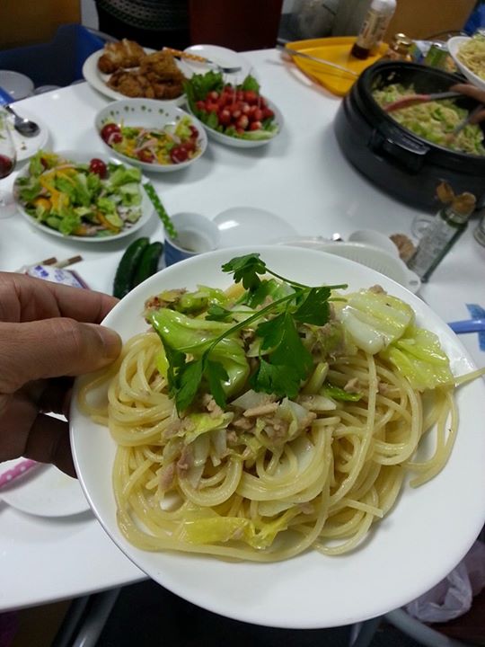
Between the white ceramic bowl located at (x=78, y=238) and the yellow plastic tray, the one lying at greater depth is the yellow plastic tray.
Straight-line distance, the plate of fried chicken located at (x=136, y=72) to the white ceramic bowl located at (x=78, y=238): 470 mm.
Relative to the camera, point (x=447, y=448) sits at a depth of 736 mm.
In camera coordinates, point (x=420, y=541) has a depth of 694 mm.
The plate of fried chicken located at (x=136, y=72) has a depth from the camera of 1340 mm.
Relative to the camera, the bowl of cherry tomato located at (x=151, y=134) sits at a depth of 1232 mm.
